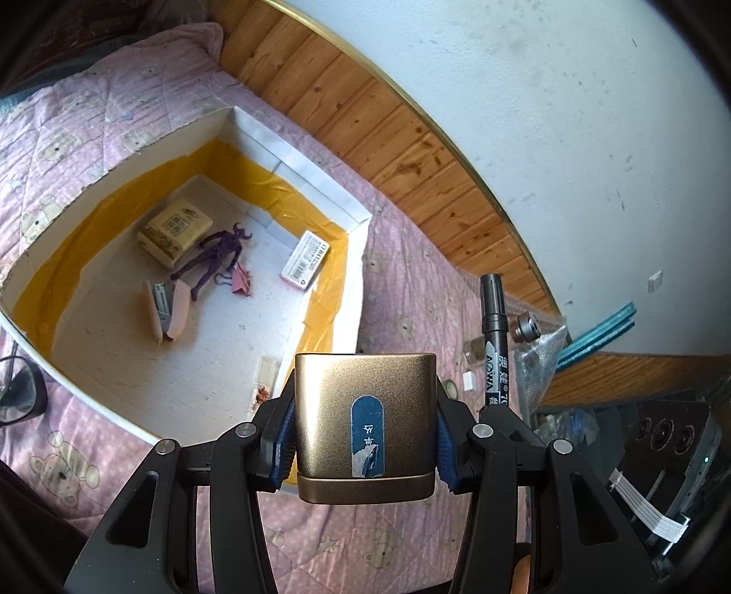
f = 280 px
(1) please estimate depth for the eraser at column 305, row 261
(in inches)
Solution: ~13.9 inches.
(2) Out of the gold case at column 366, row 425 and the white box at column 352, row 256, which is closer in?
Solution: The gold case.
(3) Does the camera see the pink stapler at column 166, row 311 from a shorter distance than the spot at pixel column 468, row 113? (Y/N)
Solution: Y.
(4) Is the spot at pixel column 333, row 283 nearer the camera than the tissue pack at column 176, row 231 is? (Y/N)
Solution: N.
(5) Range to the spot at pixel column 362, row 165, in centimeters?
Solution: ~64.4 centimeters.
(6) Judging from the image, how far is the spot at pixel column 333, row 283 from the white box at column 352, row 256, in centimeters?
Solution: ~3.7 centimeters.
